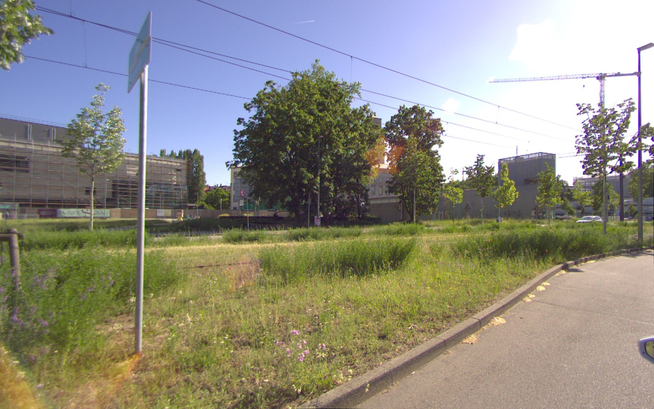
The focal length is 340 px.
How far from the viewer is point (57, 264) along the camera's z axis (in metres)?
4.20

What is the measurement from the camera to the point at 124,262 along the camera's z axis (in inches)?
198

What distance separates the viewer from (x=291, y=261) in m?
6.78

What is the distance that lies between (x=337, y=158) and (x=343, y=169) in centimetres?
308

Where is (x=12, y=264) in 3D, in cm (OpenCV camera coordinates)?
(-404, 71, 428)

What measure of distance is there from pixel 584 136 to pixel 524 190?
5725cm

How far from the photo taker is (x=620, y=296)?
19.3 feet

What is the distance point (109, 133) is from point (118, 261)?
11040 mm

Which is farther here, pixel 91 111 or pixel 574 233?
pixel 91 111

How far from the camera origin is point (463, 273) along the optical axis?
6808mm

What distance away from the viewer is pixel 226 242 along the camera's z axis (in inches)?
521

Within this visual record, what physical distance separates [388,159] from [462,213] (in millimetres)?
17742

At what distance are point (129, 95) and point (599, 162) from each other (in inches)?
663

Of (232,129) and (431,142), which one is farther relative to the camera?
(431,142)

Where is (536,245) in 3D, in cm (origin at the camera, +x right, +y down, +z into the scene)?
(636, 113, 1029)

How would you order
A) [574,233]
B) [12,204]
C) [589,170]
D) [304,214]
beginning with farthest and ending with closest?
[12,204] → [304,214] → [589,170] → [574,233]

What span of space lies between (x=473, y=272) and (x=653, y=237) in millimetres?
14445

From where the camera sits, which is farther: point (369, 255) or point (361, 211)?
point (361, 211)

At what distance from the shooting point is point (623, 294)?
6093 millimetres

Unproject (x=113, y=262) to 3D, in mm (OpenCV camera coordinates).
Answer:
(-3261, 801, 5059)

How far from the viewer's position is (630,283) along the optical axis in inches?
275

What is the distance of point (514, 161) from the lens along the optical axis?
232 feet

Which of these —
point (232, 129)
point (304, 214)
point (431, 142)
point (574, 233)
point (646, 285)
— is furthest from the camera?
point (431, 142)
